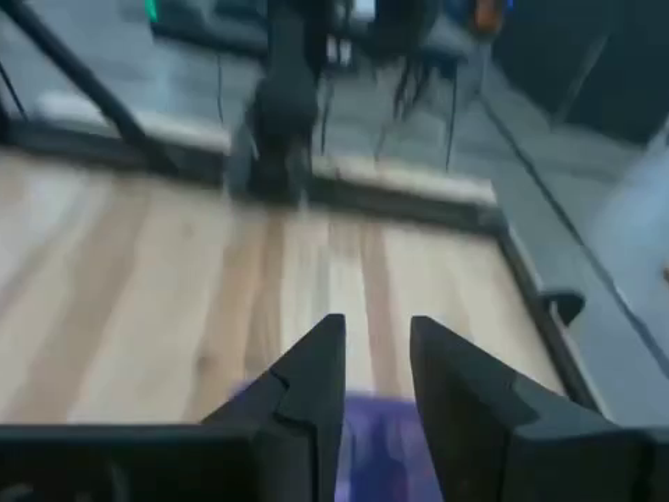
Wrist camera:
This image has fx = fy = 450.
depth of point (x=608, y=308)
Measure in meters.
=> About 2.206 meters.
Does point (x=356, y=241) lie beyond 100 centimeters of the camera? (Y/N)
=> N.
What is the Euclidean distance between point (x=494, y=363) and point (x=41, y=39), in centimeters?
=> About 62.8 centimeters.
